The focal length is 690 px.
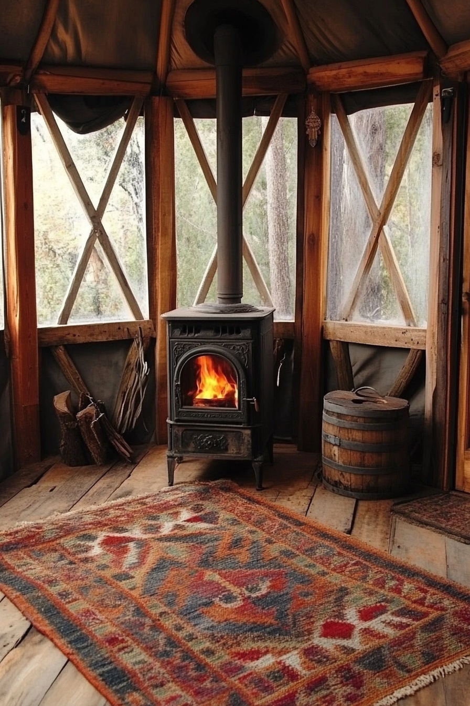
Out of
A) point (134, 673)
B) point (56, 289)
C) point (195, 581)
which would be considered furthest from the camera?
point (56, 289)

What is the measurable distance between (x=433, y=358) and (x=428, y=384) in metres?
0.16

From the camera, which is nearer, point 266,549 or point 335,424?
point 266,549

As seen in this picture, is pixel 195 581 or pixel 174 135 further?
pixel 174 135

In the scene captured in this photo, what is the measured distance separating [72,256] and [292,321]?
1594 millimetres

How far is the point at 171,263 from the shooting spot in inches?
192

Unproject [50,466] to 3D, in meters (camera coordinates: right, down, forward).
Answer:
(-1.22, 0.75, 4.56)

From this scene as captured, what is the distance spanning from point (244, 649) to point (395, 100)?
345cm

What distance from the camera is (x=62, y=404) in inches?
179

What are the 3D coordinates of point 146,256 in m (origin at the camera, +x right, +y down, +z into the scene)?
(-0.64, -0.69, 4.96)

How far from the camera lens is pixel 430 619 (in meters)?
2.58

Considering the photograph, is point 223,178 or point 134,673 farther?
point 223,178

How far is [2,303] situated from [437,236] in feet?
8.97

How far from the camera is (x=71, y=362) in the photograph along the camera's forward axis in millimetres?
4781

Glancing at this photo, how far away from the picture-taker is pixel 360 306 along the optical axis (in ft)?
15.4

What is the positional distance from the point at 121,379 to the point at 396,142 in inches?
96.9

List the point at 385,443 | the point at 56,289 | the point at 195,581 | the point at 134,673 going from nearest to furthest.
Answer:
the point at 134,673 → the point at 195,581 → the point at 385,443 → the point at 56,289

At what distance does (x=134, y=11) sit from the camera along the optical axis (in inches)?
176

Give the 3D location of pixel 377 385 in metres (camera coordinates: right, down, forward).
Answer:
(0.95, 0.22, 4.64)

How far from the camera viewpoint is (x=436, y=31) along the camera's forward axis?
400cm

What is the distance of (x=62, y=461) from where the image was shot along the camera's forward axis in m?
4.67

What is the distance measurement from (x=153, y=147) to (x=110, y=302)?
1.12 metres

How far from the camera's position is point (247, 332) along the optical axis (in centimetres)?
394
